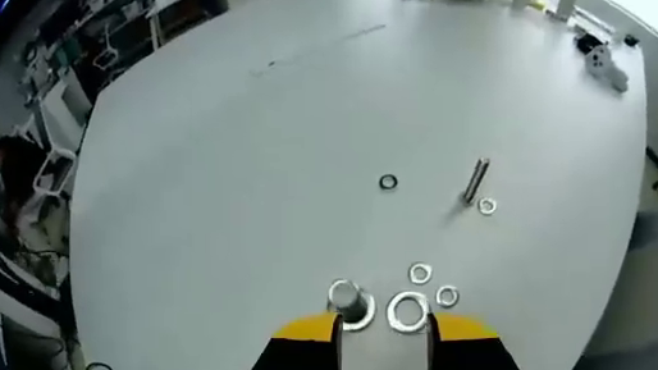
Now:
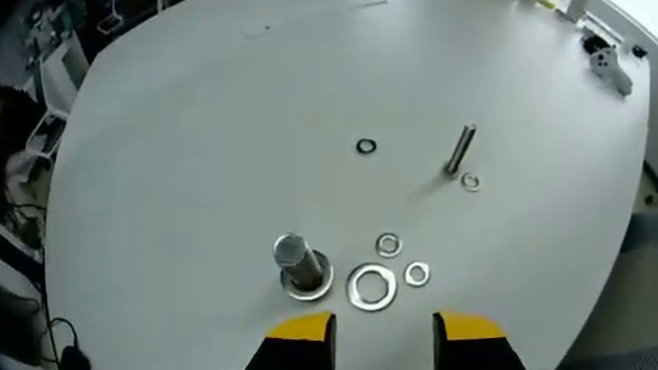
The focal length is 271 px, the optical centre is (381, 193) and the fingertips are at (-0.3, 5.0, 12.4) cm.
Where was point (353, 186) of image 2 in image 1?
[381, 222]
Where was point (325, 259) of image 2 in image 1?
[367, 292]
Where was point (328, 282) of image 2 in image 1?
[371, 311]
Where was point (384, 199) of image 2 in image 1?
[411, 231]
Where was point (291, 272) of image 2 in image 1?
[344, 310]
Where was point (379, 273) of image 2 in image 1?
[413, 298]
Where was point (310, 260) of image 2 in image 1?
[360, 299]
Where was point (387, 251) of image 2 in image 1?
[418, 278]
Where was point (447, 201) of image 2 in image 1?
[468, 227]
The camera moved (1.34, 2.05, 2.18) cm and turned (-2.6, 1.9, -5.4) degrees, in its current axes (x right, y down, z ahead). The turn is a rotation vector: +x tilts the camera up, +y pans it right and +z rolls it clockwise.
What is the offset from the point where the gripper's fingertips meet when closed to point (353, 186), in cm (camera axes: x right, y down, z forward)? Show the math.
Same point in image 1: (381, 222)
Lens distortion: small
Corrected for the turn = (381, 222) rotated by (2.6, -1.9, 5.4) degrees = (370, 209)
Disparity in y = 209 - 186 = 23 px
Pixels from centre = 209 - 193 = 16 px
Depth = (focal length · move down - pixels from centre · move ahead) / disparity = (271 · 2.05 - 16 · 2.18) / 23 = (555.55 - 34.88) / 23 = 520.67 / 23 = 22.6 cm
Right of the camera = (x - centre x) · depth / focal length = (353 - 381) · 22.6 / 271 = -2.3 cm
Down from the camera = (y - centre y) · depth / focal length = (186 - 193) · 22.6 / 271 = -0.6 cm
Offset = (right, down, depth) - fingertips = (-2.3, -0.6, 22.6) - (-0.3, 5.0, 12.4) = (-2.0, -5.6, 10.2) cm
Between the fingers? no
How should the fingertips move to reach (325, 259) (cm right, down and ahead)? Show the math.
Same point in image 1: (367, 292)
Lens distortion: small
Corrected for the turn = (367, 292) rotated by (2.6, -1.9, 5.4) degrees = (350, 276)
Disparity in x = 350 - 325 = 25 px
Pixels from centre = 350 - 381 = -31 px
Depth = (focal length · move right - pixels from centre · move ahead) / disparity = (271 · 1.34 - (-31) · 2.18) / 25 = (363.14 - (-67.58)) / 25 = 430.72 / 25 = 17.2 cm
Right of the camera ≈ -3.7 cm
Down from the camera ≈ 4.3 cm
Offset = (right, down, depth) - fingertips = (-3.7, 4.3, 17.2) - (-0.3, 5.0, 12.4) = (-3.4, -0.7, 4.8) cm
Between the fingers? no
